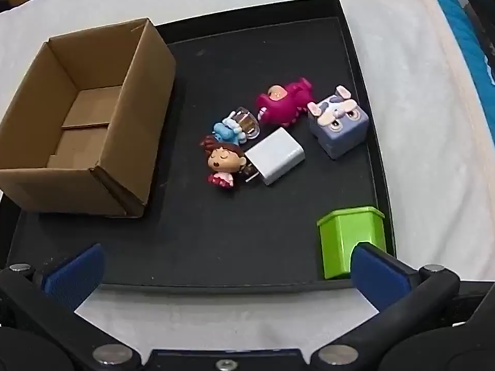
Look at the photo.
> Were the cardboard box at pixel column 74, row 143 exchanged with an item placed at the very middle of the picture, in which direction, left or right, would the item be carried? Format: JSON
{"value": "left"}
> From a fixed spot the same distance from both, which of the cardboard box at pixel column 74, row 143 or the white charger would need more zoom to fill the frame? Format: JSON
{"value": "the white charger"}
> A tally swapped the sizes of the two items. Which item, the pink toy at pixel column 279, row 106 or the cardboard box at pixel column 74, row 143, did it record as the large one? Format: JSON
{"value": "the pink toy"}
